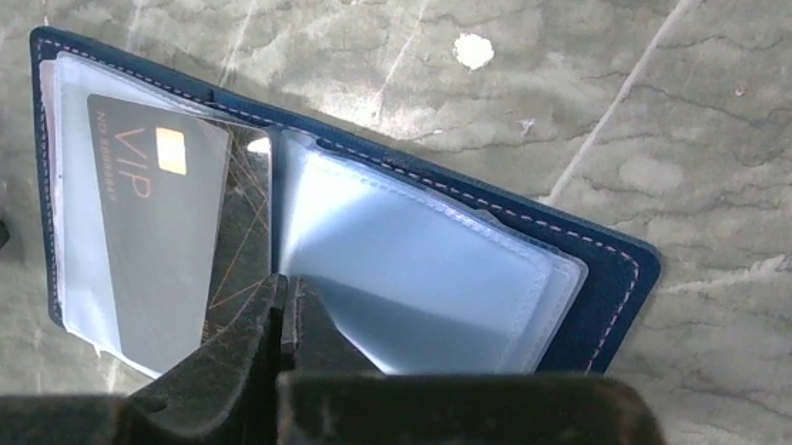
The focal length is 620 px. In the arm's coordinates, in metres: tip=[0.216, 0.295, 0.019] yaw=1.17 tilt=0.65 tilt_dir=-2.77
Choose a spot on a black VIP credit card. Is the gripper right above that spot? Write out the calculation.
Black VIP credit card: at (184, 163)
Where the gripper would land: (314, 272)
Offset right in the image: about -0.033 m
Offset up in the image: about 0.026 m
Image right, in the arm's axes = (cos(yaw), sin(yaw)) = (cos(1.17), sin(1.17)) = (0.390, 0.921)
Image up, in the arm's axes = (-sin(yaw), cos(yaw)) = (-0.921, 0.390)
Move = offset right * image right + offset up * image up = -0.033 * (0.390, 0.921) + 0.026 * (-0.921, 0.390) = (-0.037, -0.020) m
New position = tip + move = (0.216, 0.295) + (-0.037, -0.020) = (0.179, 0.275) m
Length of the move = sqrt((-0.037)^2 + (-0.020)^2) = 0.042 m
Lined up (within 0.02 m)? 0.042 >= 0.02, so no
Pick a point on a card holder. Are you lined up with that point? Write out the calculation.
Card holder: at (620, 261)
Where the gripper would land: (314, 272)
Offset right in the image: about 0.068 m
Offset up in the image: about 0.020 m
Image right, in the arm's axes = (cos(yaw), sin(yaw)) = (cos(1.17), sin(1.17)) = (0.390, 0.921)
Image up, in the arm's axes = (-sin(yaw), cos(yaw)) = (-0.921, 0.390)
Move = offset right * image right + offset up * image up = 0.068 * (0.390, 0.921) + 0.020 * (-0.921, 0.390) = (0.008, 0.070) m
New position = tip + move = (0.216, 0.295) + (0.008, 0.070) = (0.224, 0.365) m
Length of the move = sqrt(0.008^2 + 0.070^2) = 0.070 m
Lined up (within 0.02 m)? 0.070 >= 0.02, so no
